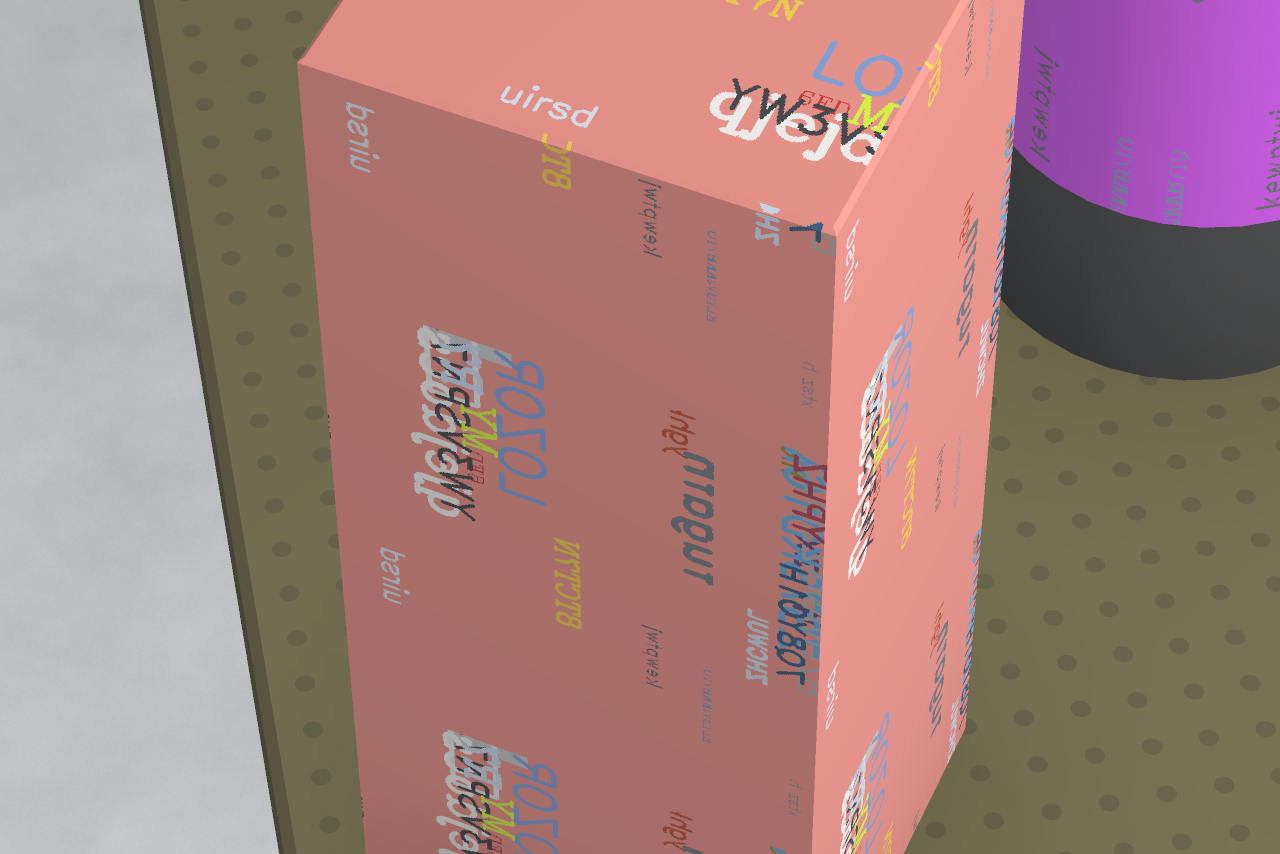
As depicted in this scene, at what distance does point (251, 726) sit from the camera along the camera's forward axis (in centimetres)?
168.3

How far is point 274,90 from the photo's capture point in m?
0.874

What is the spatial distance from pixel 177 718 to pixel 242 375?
86.9 cm

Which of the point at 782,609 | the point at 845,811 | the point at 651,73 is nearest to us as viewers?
the point at 651,73

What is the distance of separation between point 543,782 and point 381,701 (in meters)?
0.027

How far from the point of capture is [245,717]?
1.686m

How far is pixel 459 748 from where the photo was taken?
71.5 centimetres

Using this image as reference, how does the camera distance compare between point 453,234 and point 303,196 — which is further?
point 303,196

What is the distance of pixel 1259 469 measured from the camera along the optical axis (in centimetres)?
81.5

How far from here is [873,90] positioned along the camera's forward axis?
60.6cm

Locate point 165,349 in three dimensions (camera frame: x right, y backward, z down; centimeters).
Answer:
(-18.1, -179.6, -3.0)

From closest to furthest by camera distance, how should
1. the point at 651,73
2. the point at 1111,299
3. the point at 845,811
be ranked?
the point at 651,73 → the point at 845,811 → the point at 1111,299

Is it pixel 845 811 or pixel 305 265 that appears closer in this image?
pixel 845 811

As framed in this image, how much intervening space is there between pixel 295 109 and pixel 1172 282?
0.558 feet

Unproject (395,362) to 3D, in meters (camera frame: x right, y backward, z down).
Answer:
(-0.034, -0.650, -0.009)

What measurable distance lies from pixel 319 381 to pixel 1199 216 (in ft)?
0.514

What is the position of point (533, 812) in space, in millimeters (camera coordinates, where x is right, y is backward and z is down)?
(-16, -719, 59)

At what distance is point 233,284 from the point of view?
0.843 metres

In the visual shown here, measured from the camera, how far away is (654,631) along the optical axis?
67.1 centimetres

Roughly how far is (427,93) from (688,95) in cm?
3.4

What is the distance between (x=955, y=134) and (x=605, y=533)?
0.076 m

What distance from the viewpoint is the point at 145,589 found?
1.723 m
